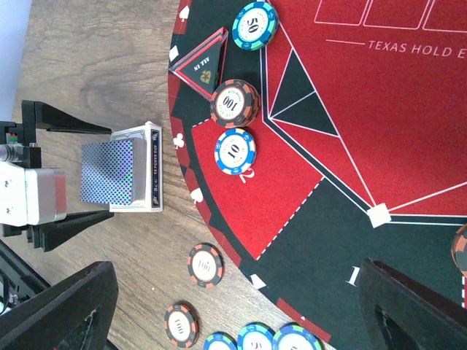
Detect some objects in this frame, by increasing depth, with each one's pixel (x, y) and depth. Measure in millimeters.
1. red green poker mat: [359, 132], 199 mm
2. blue poker chip: [254, 27], 236 mm
3. blue poker chip: [235, 151], 244 mm
4. black poker chip: [205, 264], 262 mm
5. black poker chip: [181, 325], 270 mm

